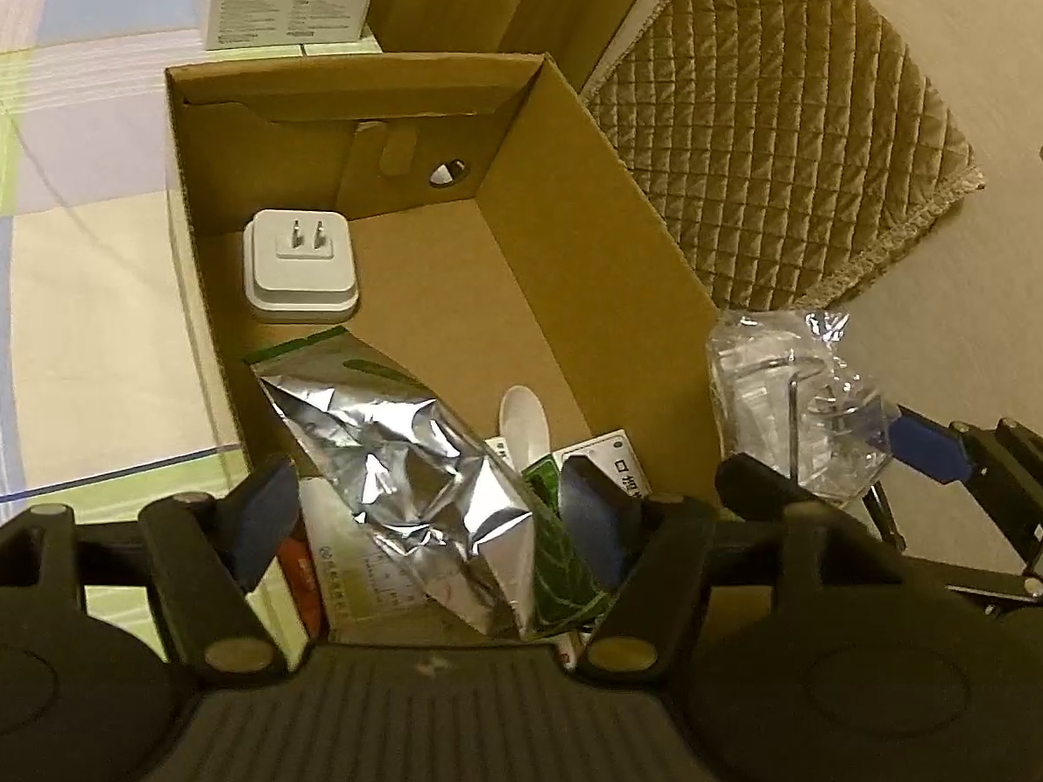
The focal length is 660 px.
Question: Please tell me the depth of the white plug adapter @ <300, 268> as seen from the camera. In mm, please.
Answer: 353 mm.

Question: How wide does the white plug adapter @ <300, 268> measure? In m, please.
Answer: 0.062 m.

